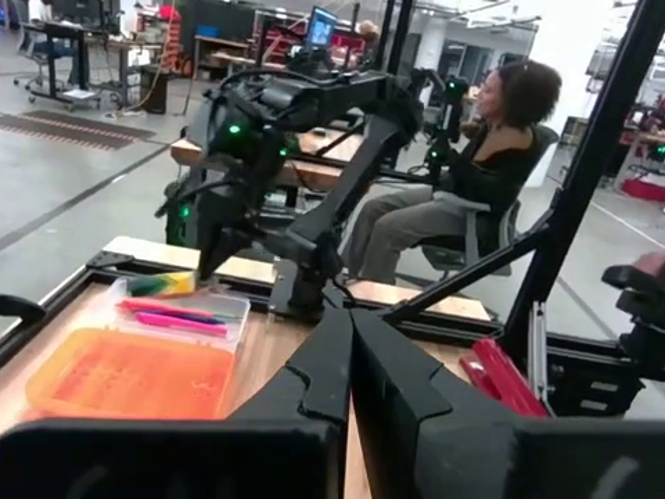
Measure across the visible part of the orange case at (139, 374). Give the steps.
Physical size ≈ 23.7 cm
Endpoints: (35, 373), (231, 375)
Size in the image = √((231 − 35)² + (375 − 373)²) = 196 px
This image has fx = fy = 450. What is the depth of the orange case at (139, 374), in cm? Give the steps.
Distance from the camera = focal length × physical size ÷ size in the image = 450 × 23.7 ÷ 196 = 54.4 cm
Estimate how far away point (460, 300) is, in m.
0.924
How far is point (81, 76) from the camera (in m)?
5.363
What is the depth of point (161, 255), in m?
0.881
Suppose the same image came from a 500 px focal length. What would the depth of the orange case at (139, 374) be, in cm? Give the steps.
Distance from the camera = focal length × physical size ÷ size in the image = 500 × 23.7 ÷ 196 = 60.5 cm
